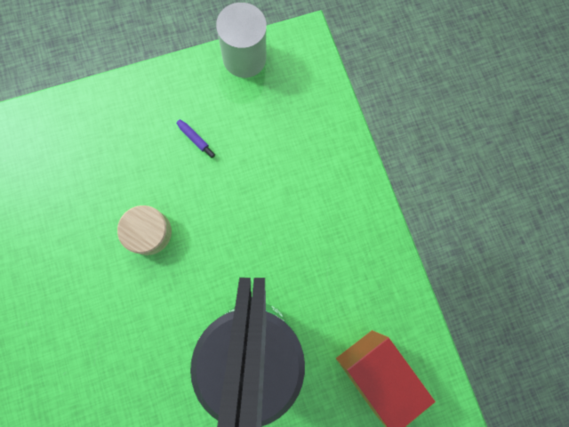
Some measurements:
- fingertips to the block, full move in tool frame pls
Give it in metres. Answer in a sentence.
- The fingertips need to go 0.086 m to the right, 0.158 m down and 0.093 m forward.
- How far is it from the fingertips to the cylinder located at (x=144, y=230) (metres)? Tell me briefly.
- Estimated at 0.225 m.
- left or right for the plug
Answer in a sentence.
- The answer is left.
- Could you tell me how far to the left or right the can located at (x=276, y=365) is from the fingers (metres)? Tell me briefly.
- Something like 0.007 m to the right.
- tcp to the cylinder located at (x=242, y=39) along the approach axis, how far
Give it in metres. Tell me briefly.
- 0.261 m.
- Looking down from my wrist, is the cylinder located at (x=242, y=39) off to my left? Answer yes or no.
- Yes.
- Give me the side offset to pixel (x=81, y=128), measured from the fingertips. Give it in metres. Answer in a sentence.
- My estimate is 0.175 m to the left.
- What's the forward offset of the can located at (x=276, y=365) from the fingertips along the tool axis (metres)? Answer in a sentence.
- The can located at (x=276, y=365) is 0.050 m ahead.
